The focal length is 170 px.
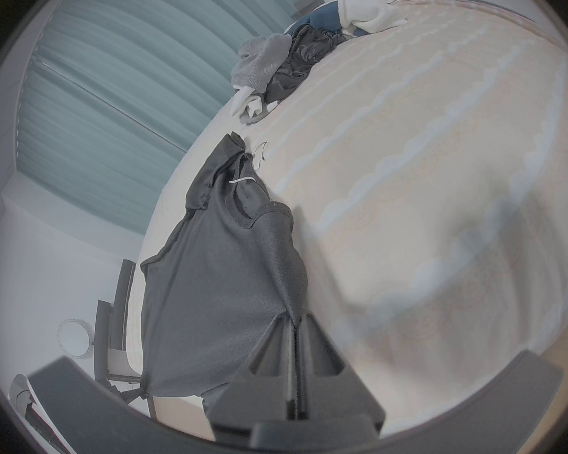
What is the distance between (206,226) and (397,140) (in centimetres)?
26.0

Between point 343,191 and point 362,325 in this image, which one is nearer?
point 362,325

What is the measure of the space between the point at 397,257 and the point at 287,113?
0.273 m

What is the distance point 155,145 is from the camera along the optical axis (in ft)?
4.270

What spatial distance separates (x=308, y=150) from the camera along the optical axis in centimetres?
17.3

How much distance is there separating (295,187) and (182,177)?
0.765 meters

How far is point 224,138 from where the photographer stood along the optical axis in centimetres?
27.2

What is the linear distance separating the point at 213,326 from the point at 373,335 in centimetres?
14.6

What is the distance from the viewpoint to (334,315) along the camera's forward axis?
97 millimetres

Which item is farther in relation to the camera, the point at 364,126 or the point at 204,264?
the point at 204,264

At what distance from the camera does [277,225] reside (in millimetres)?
120

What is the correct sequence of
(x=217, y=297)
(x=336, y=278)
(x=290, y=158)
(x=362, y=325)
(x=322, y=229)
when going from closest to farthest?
(x=362, y=325) → (x=336, y=278) → (x=322, y=229) → (x=217, y=297) → (x=290, y=158)

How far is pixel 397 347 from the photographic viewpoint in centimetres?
6.6

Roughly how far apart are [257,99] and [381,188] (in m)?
0.318

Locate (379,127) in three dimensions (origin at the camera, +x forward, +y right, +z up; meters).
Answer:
(0.123, 0.085, 0.090)

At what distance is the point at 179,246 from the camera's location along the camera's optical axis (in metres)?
0.308

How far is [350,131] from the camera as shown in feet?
0.471

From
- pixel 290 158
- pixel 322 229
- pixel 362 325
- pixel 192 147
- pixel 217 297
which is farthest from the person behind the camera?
pixel 192 147

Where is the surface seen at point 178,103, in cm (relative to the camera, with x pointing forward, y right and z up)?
(108.5, -92.5, 106.3)

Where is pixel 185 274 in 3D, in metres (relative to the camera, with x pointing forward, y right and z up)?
(0.240, -0.159, -0.077)

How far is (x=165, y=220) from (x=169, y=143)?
1.233 metres

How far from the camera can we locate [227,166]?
257mm

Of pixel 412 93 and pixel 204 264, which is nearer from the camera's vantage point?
pixel 412 93
